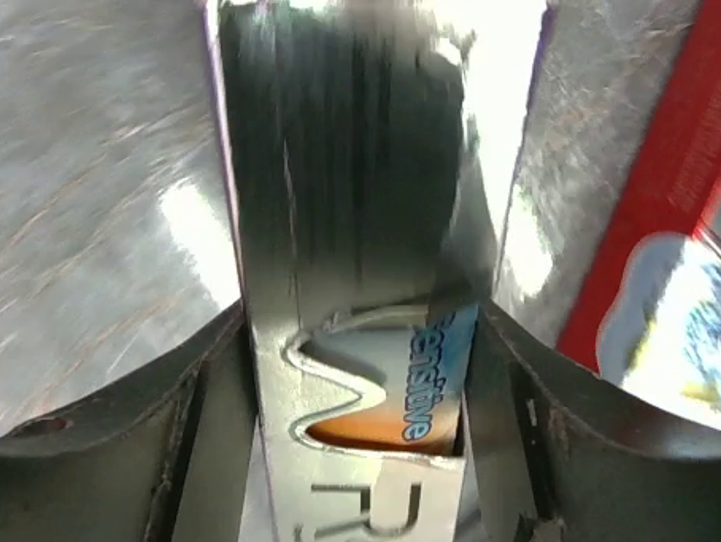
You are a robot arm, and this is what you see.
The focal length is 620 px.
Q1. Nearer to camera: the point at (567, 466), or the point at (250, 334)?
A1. the point at (567, 466)

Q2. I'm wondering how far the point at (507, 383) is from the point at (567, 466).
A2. around 2.9 cm

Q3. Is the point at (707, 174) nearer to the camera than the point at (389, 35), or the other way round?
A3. the point at (389, 35)

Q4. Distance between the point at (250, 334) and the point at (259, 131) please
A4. around 4.7 cm

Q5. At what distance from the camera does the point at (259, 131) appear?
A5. around 8.6 cm

